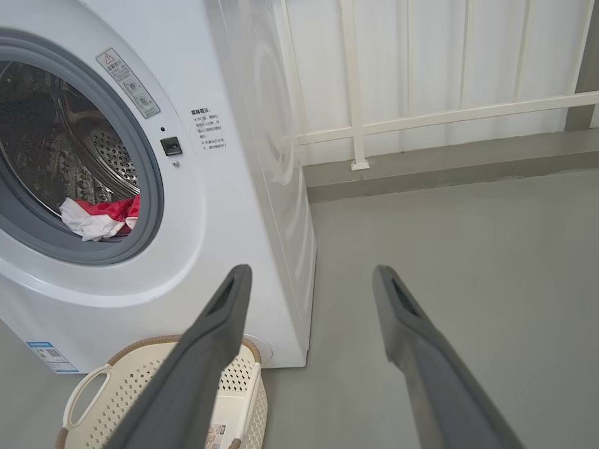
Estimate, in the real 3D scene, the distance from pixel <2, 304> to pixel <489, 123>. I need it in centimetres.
173.7 centimetres
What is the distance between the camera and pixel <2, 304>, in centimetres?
57.5 centimetres
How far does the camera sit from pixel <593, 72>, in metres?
1.113 metres
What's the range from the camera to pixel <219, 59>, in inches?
13.5 inches
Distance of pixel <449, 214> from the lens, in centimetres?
103.8 centimetres
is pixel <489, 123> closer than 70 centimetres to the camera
No
